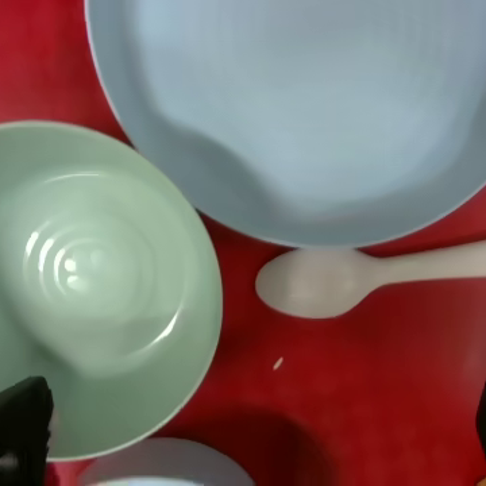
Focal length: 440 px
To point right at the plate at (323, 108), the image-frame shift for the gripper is up.
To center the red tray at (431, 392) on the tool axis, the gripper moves 8 centimetres right and 9 centimetres down.
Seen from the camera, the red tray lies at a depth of 21 centimetres.
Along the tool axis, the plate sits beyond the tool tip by 13 centimetres.
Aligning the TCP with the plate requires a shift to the right.
